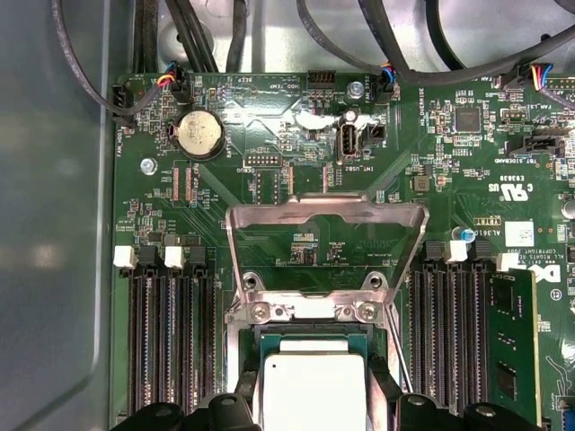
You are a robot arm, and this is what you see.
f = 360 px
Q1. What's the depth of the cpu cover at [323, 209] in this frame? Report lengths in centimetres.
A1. 16 centimetres

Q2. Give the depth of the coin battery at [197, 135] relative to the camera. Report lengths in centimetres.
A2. 16 centimetres

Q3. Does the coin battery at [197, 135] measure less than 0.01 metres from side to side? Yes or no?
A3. No

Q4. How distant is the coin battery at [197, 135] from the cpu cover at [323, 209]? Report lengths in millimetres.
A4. 65 millimetres

